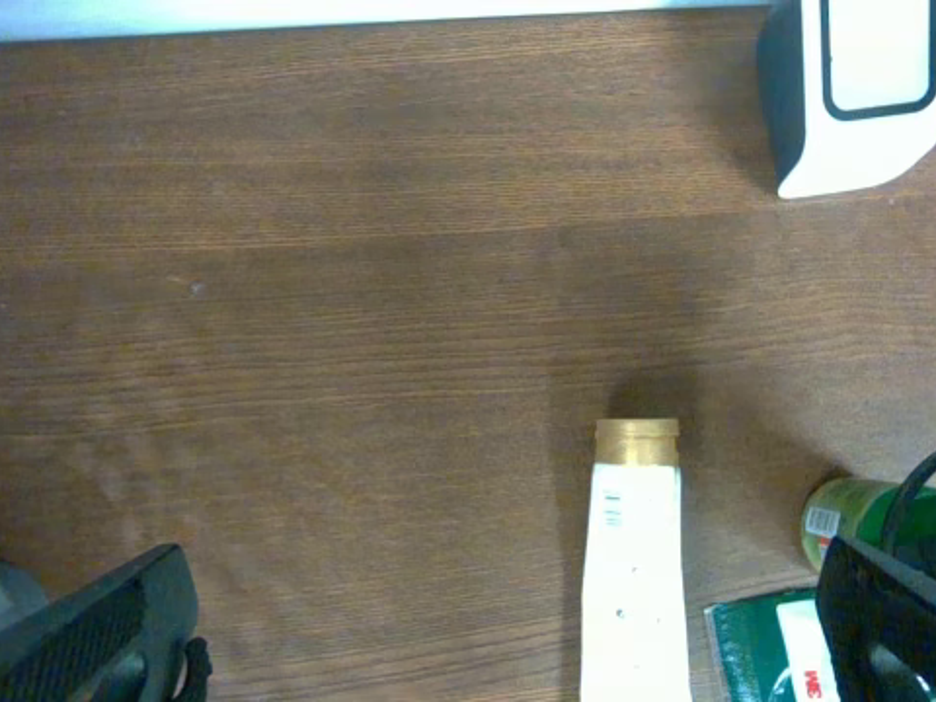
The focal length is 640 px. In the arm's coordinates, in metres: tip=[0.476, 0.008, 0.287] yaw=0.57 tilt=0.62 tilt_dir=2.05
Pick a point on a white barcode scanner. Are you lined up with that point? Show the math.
White barcode scanner: at (849, 51)
Spot straight below the gripper: (476, 483)
Error right in the image ≈ 0.205 m
Error up in the image ≈ 0.246 m
Image right, in the arm's axes = (cos(yaw), sin(yaw)) = (cos(0.57), sin(0.57)) = (0.842, 0.540)
Image up, in the arm's axes = (-sin(yaw), cos(yaw)) = (-0.540, 0.842)
Move = error right · image right + error up · image up = 0.205 · (0.842, 0.540) + 0.246 · (-0.540, 0.842) = (0.040, 0.318) m
Goal = tip + move = (0.476, 0.008) + (0.040, 0.318) = (0.516, 0.326) m
Distance to move = √(0.040² + 0.318²) = 0.321 m
Lined up (within 0.02 m)? 0.321 ≥ 0.02, so no
